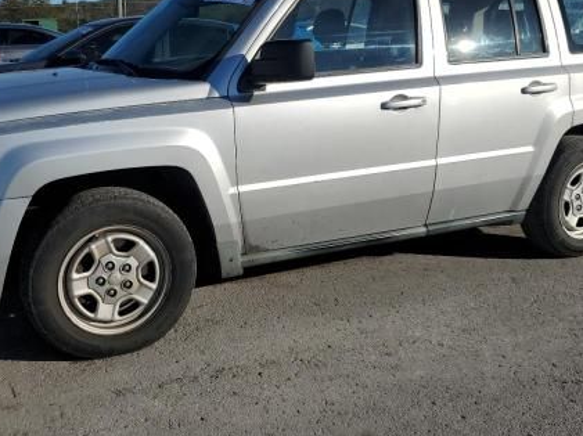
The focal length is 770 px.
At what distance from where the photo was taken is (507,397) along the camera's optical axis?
11.0 ft

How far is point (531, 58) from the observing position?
4706 mm

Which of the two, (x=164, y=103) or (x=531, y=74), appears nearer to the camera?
(x=164, y=103)

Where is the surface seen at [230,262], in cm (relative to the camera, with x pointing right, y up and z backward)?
(-31, -23, -393)

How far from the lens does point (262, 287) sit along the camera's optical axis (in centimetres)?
459

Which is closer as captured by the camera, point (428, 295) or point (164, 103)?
point (164, 103)

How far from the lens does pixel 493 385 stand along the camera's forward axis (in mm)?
3467

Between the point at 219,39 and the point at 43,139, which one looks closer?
the point at 43,139

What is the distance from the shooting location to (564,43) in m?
4.85

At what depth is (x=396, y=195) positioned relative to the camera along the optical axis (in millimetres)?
4289

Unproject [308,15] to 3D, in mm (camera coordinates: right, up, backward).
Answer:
(89, 1080, -4075)

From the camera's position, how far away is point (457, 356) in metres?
3.75

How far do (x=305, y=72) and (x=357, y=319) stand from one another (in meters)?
1.35

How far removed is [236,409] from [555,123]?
2746 mm

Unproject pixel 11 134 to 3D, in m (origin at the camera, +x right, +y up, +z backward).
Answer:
(-1.21, 0.36, -3.26)

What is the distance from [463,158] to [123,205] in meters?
2.01

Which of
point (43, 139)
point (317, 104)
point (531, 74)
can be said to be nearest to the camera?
point (43, 139)

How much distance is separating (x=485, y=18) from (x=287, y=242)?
184 centimetres

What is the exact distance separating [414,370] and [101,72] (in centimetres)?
230

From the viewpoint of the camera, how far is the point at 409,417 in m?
3.19

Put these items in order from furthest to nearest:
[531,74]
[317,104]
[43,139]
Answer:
[531,74]
[317,104]
[43,139]

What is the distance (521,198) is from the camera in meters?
4.84

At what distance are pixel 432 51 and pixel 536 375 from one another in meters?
1.83
